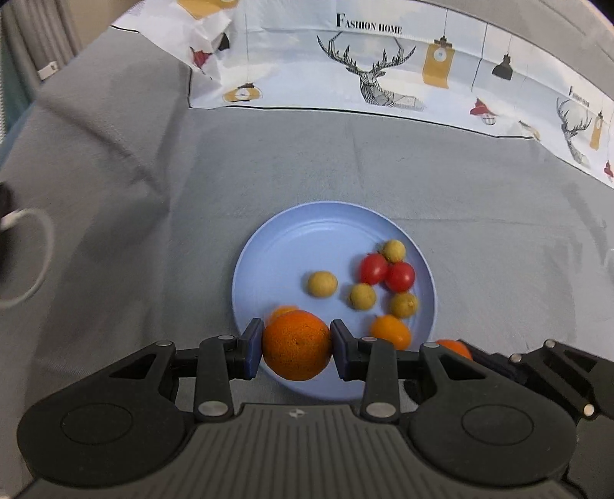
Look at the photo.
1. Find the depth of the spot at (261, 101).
40.4 cm
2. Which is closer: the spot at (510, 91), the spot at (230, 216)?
The spot at (230, 216)
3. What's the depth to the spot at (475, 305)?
27.9 cm
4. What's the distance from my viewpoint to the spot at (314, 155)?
36.0 cm
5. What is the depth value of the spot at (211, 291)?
27.1 cm
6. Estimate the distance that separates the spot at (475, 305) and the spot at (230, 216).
29.7 cm
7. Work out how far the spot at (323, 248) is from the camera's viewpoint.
29.0 cm
